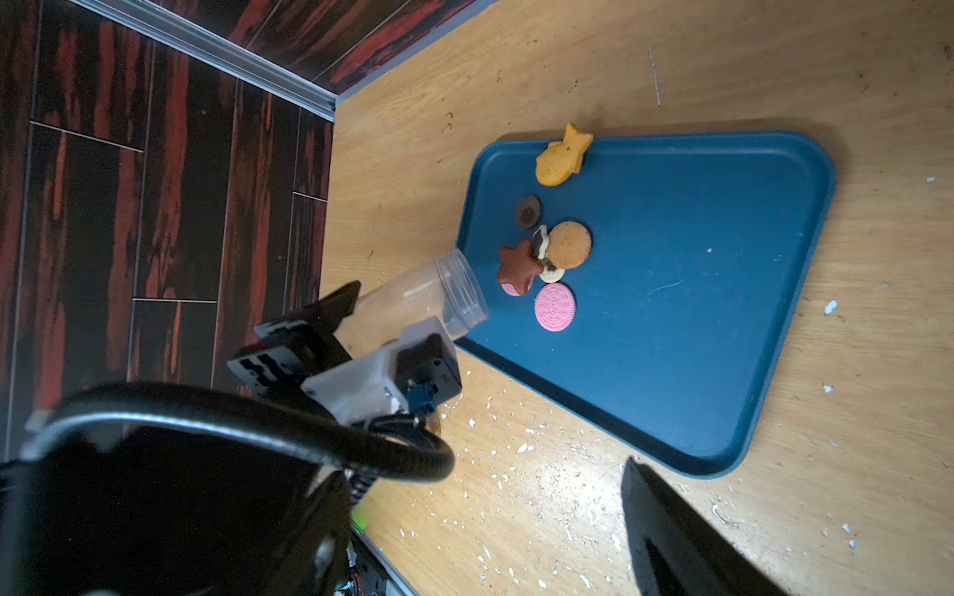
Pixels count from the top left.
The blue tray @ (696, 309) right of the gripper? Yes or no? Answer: yes
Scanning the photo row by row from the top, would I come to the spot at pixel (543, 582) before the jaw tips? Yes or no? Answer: no
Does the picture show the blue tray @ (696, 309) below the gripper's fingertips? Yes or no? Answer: no
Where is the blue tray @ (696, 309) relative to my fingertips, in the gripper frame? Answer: 15.3 cm right, 2.9 cm down and 15.1 cm forward
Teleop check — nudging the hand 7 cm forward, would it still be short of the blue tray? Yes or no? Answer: yes
